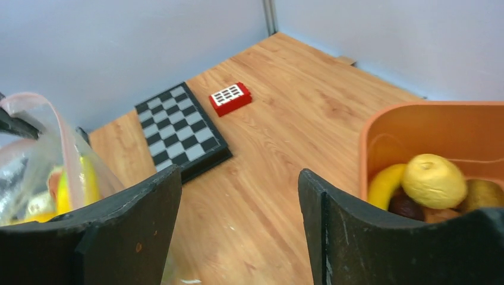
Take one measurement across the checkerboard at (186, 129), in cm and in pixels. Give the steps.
Actual size ≈ 15.6 cm
Edge pixels: (149, 150), (209, 118)
Apparent size = √((209 - 149)² + (150 - 118)²) = 68 px
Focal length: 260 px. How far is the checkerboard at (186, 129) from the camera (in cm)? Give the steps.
Depth = focal length × actual size / apparent size = 260 × 15.6 / 68 = 59.6 cm
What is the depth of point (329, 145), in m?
0.529
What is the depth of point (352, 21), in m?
0.637
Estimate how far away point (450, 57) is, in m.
0.488
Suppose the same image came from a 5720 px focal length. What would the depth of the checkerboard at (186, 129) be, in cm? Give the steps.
Depth = focal length × actual size / apparent size = 5720 × 15.6 / 68 = 1312.2 cm
